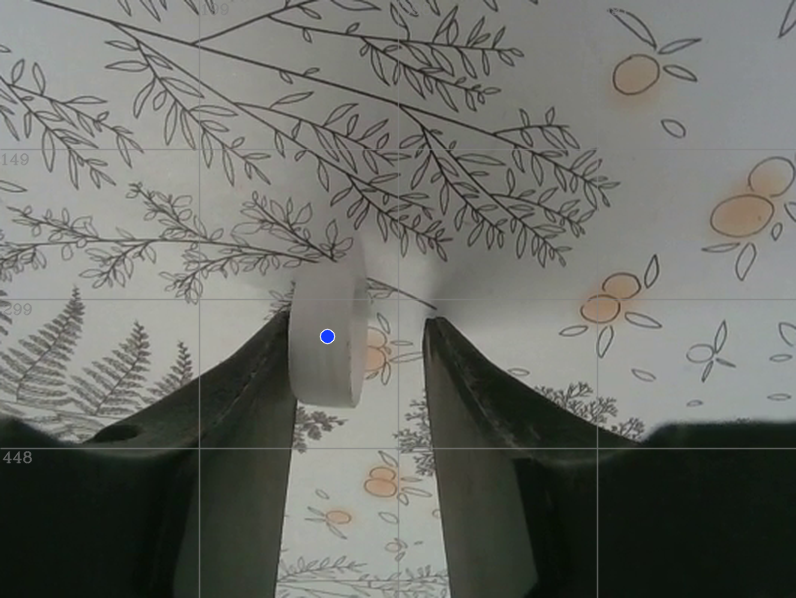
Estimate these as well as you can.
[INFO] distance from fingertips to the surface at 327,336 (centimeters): 2
